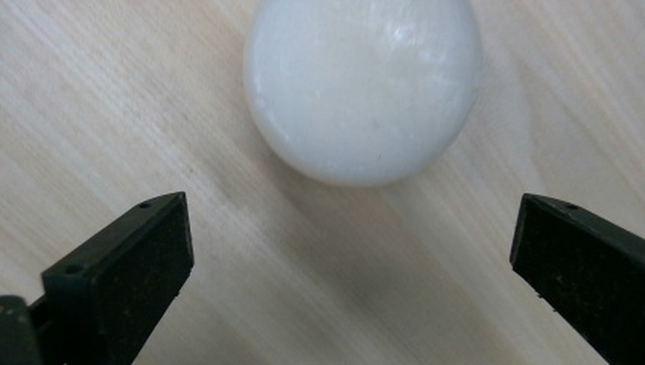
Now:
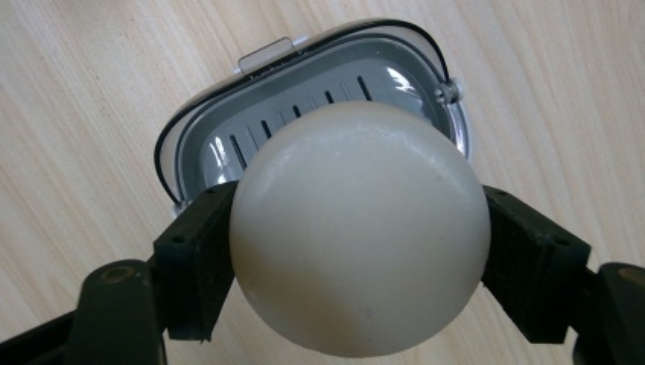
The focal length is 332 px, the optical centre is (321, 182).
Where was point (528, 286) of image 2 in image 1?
on the gripper
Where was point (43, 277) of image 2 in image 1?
out of view
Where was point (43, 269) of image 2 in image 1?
out of view
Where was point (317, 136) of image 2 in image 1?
moved
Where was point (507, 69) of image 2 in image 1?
out of view
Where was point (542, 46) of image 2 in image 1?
out of view
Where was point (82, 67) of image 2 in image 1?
out of view
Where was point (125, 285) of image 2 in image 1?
on the gripper
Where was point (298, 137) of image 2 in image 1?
moved
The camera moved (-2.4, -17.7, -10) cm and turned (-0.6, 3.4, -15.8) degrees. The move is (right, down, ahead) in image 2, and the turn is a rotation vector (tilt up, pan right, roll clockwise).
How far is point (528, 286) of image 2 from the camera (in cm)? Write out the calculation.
Same point in image 1: it moves with the camera, so can't triangulate
Depth by eye ≈ 7.1 cm
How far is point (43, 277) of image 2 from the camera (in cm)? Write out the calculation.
Same point in image 1: out of view, so can't triangulate
Depth by eye ≈ 19.9 cm
